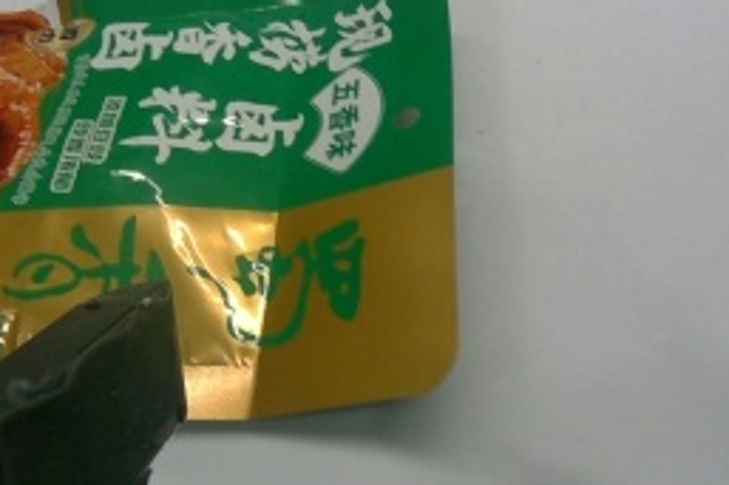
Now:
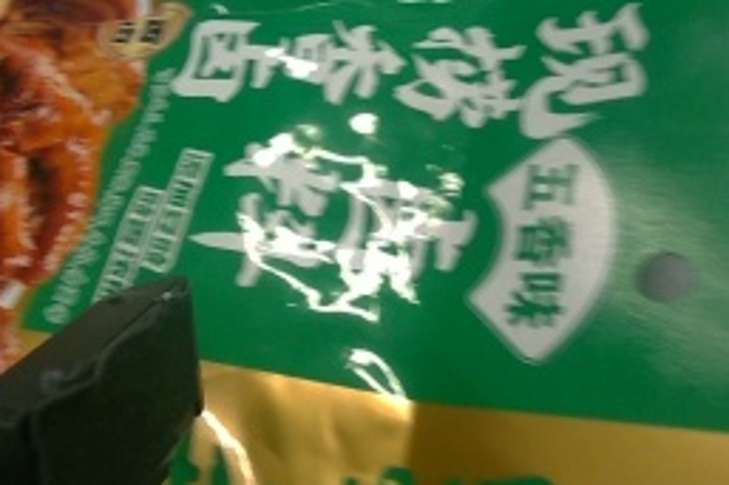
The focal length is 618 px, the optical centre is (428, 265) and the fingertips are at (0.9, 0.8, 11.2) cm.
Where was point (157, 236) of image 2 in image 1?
[93, 144]
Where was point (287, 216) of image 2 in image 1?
[184, 125]
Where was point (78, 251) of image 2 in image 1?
[32, 161]
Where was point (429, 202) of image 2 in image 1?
[276, 111]
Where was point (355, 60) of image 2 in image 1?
[220, 40]
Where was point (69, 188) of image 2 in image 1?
[17, 129]
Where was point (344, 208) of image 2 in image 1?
[222, 117]
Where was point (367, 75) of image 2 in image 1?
[229, 47]
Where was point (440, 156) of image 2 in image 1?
[280, 87]
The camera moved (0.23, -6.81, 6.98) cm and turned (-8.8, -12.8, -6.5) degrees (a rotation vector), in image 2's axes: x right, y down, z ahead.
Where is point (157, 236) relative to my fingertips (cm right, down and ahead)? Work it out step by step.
Same point in image 1: (93, 144)
Lens distortion: small
Without the rotation = (93, 144) rotated by (8.8, 12.8, 6.5) degrees = (264, 28)
Disparity in y = 28 - 236 = -208 px
Pixels from centre = 28 - 265 = -237 px
Depth = (focal length * move down - pixels from centre * move ahead) / disparity = (618 * (-6.81) - (-237) * 6.98) / (-208) = (-4208.58 - (-1654.26)) / (-208) = -2554.32 / (-208) = 12.3 cm
Right of the camera = (x - centre x) * depth / focal length = (157 - 428) * 12.3 / 618 = -5.4 cm
Down from the camera = (y - centre y) * depth / focal length = (236 - 265) * 12.3 / 618 = -0.6 cm
Offset = (right, down, depth) - fingertips = (-5.4, -0.6, 12.3) - (0.9, 0.8, 11.2) = (-6.3, -1.4, 1.1) cm
Between the fingers? no
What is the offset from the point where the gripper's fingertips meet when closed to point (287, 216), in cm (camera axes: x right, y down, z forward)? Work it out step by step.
Same point in image 1: (184, 125)
Lens distortion: small
Without the rotation = (184, 125) rotated by (8.8, 12.8, 6.5) degrees = (347, 13)
Disparity in y = 13 - 216 = -203 px
Pixels from centre = 13 - 265 = -252 px
Depth = (focal length * move down - pixels from centre * move ahead) / disparity = (618 * (-6.81) - (-252) * 6.98) / (-203) = (-4208.58 - (-1758.96)) / (-203) = -2449.62 / (-203) = 12.1 cm
Right of the camera = (x - centre x) * depth / focal length = (287 - 428) * 12.1 / 618 = -2.8 cm
Down from the camera = (y - centre y) * depth / focal length = (216 - 265) * 12.1 / 618 = -1.0 cm
Offset = (right, down, depth) - fingertips = (-2.8, -1.0, 12.1) - (0.9, 0.8, 11.2) = (-3.7, -1.8, 0.9) cm
Between the fingers? maybe
